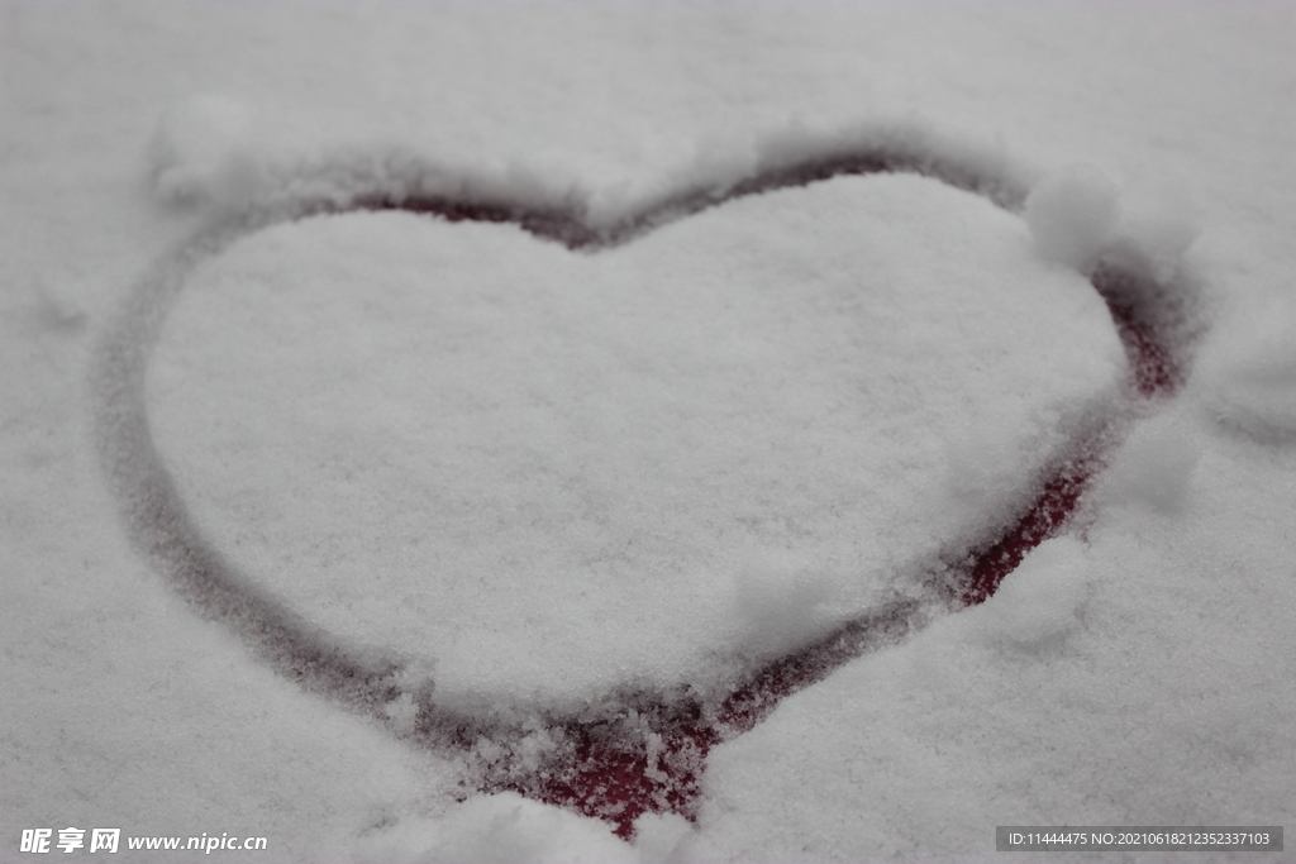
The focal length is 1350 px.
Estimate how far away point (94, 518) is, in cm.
38.3
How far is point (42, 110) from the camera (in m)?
0.472
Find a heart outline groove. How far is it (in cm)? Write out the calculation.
Pixel: (619, 726)
Opposite edges: (138, 548), (1180, 385)
Size in the image = √((1180 − 138)² + (548 − 385)²) = 1055 px
True size ≈ 29.0 cm
Distance from the camera = focal length × true size / size in the image = 1350 × 29.0 / 1055 = 37.1 cm
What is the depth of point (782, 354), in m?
0.398
